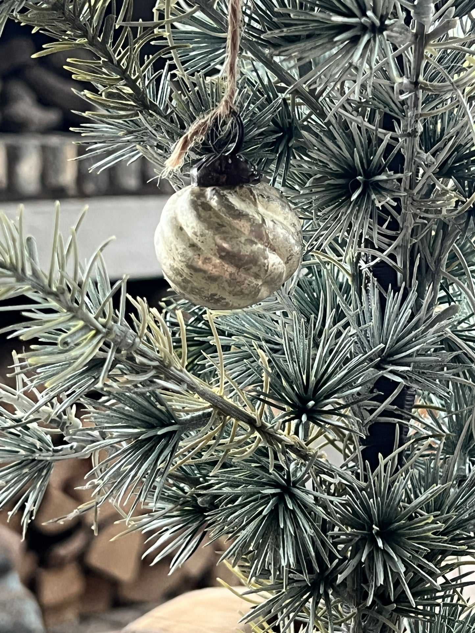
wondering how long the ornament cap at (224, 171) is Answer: 14 mm
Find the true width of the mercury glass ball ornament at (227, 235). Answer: 29 mm
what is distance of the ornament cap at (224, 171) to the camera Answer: 201 mm
